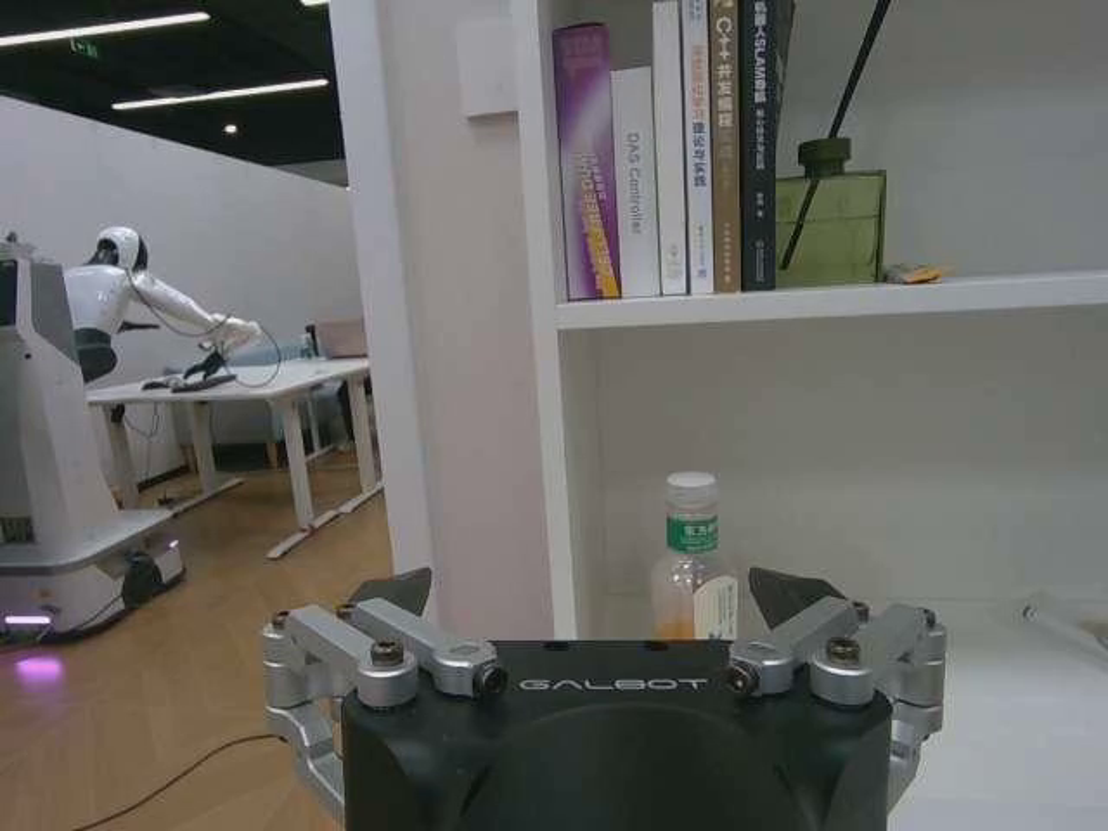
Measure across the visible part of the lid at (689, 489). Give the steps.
Real span ≈ 3.9 cm
Edge pixels: (667, 489), (717, 489)
Apparent span = 717 − 667 = 50 px
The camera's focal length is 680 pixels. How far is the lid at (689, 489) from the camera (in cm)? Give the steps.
Distance from the camera = focal length × real span ÷ apparent span = 680 × 3.9 ÷ 50 = 53.0 cm
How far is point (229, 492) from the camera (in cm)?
396.2
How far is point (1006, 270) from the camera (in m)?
0.657
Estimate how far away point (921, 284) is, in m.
0.460
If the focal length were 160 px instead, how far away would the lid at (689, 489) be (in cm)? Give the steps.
Distance from the camera = focal length × real span ÷ apparent span = 160 × 3.9 ÷ 50 = 12.5 cm
